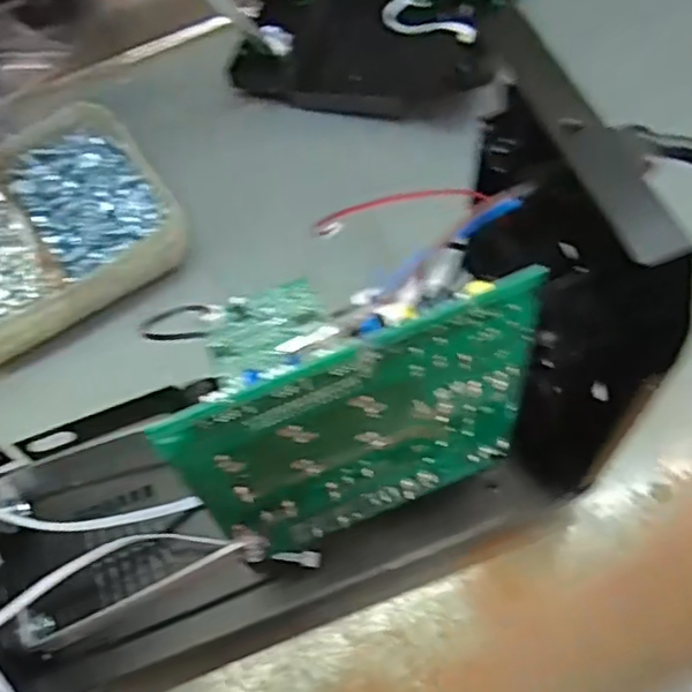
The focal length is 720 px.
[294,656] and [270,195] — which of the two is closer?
[294,656]

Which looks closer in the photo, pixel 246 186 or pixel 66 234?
pixel 66 234

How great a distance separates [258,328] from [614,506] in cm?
24.2

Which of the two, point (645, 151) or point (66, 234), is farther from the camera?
point (66, 234)

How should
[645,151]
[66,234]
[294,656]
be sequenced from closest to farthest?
[645,151]
[294,656]
[66,234]

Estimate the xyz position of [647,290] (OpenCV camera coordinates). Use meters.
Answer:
(0.128, -0.021, 0.311)

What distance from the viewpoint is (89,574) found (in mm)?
382

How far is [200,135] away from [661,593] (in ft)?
1.541

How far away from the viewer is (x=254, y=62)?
611 mm

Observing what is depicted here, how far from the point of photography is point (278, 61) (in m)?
0.608

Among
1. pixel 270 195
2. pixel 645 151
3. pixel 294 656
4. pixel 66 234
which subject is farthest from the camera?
pixel 270 195

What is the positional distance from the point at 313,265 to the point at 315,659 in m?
0.278

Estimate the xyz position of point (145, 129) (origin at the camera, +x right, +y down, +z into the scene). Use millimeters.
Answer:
(-158, -165, 604)

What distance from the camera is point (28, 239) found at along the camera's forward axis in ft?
1.589

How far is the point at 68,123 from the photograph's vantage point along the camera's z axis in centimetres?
53.3

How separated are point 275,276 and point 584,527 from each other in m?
0.279

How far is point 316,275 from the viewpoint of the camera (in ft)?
1.753

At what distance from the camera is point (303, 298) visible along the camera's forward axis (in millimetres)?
297

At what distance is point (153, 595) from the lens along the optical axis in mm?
377

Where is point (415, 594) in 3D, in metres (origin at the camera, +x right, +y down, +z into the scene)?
(0.039, 0.141, 0.385)

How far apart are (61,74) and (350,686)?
1.780 feet

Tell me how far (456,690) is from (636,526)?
0.464 ft

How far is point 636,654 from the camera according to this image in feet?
1.203
